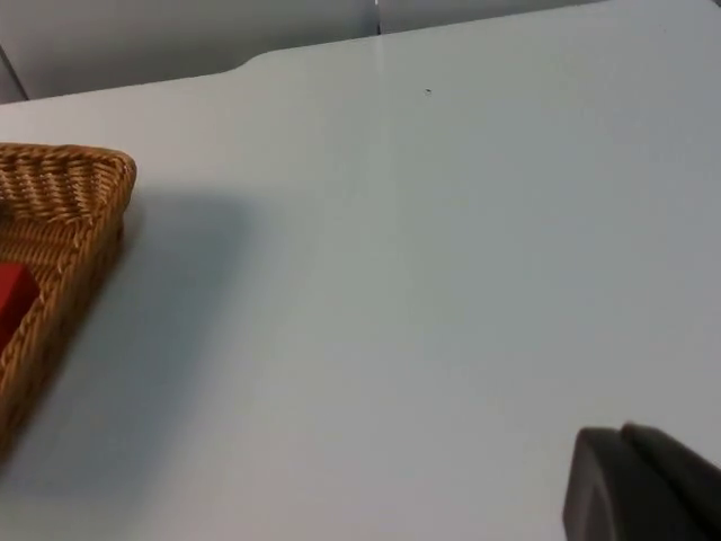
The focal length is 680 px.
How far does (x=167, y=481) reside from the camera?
0.421 m

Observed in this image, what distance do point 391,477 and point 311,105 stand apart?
0.394 m

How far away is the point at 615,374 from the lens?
17.12 inches

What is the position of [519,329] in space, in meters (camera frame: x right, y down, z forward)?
(0.109, 0.027, 0.465)

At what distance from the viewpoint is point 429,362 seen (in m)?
0.456

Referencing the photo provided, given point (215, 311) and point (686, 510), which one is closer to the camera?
point (686, 510)

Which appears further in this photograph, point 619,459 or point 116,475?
point 116,475

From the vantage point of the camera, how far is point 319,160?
0.609m

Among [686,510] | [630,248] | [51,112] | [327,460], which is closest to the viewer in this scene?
[686,510]

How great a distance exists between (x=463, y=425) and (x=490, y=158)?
259mm

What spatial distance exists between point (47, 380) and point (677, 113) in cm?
54.6

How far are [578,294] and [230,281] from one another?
10.04 inches

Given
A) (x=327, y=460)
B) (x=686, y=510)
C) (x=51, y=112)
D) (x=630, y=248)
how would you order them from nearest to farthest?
(x=686, y=510) < (x=327, y=460) < (x=630, y=248) < (x=51, y=112)

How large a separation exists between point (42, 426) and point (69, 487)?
0.176 ft

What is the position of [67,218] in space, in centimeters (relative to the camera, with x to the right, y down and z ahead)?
(-24.2, -6.0, 57.4)

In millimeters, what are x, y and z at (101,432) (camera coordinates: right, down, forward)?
(-167, 92, 448)

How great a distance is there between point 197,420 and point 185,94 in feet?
1.272

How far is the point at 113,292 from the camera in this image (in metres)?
0.529

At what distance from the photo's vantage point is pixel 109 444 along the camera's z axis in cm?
44.2

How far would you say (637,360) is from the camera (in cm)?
44.0

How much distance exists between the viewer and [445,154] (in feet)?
1.950

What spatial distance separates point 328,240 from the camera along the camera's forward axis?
1.777 feet

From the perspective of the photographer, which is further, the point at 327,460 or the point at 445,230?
the point at 445,230
